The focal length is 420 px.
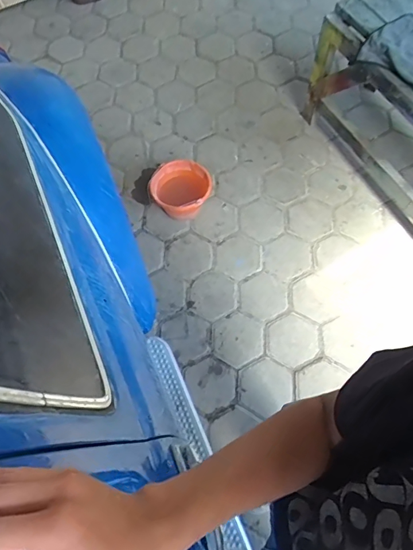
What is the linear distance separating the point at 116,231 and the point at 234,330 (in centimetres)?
68.4

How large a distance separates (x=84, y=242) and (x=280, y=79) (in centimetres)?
168.8

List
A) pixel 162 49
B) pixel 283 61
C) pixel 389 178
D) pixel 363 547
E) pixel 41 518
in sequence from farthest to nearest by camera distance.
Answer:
1. pixel 162 49
2. pixel 283 61
3. pixel 389 178
4. pixel 363 547
5. pixel 41 518

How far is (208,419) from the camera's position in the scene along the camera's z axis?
1.45 m

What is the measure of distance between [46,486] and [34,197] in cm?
54.8

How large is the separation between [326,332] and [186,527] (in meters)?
1.32

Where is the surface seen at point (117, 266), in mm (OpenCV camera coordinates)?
(-233, -23, 1111)

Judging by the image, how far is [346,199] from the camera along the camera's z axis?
173.6 centimetres

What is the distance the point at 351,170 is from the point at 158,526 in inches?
67.39

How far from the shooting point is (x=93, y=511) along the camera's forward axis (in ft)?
0.88

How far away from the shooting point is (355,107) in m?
1.84

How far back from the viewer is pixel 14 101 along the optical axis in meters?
1.00

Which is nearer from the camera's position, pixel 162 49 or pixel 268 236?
pixel 268 236

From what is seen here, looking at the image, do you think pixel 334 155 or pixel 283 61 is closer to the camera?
pixel 334 155

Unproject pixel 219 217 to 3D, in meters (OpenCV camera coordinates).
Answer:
(0.055, -0.243, 1.802)

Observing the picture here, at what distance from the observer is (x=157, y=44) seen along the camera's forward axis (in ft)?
7.14

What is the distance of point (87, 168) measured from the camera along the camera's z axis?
1058 mm

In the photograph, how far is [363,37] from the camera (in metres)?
1.45

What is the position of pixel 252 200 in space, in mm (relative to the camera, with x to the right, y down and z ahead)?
(200, -328, 1850)

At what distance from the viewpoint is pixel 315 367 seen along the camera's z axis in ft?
4.84

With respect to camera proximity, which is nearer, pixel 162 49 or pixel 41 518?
pixel 41 518

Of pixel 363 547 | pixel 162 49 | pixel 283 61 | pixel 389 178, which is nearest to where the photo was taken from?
pixel 363 547

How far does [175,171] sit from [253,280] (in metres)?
0.56
